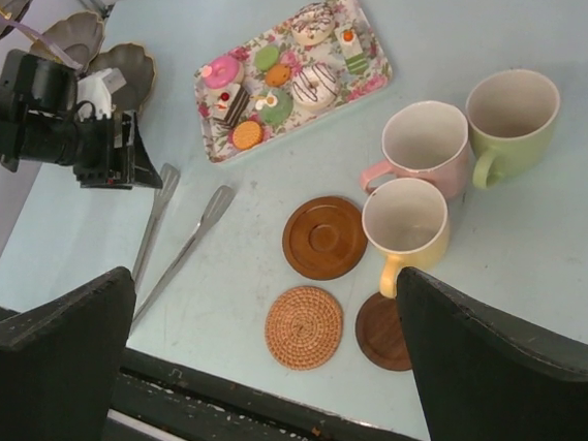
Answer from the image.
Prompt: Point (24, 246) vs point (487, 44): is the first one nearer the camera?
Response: no

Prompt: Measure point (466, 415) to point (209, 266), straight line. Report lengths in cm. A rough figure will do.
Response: about 55 centimeters

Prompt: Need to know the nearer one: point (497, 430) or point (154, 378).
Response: point (497, 430)

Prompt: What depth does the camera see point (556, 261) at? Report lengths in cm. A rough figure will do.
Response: about 47 centimeters

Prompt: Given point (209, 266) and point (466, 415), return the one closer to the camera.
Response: point (466, 415)

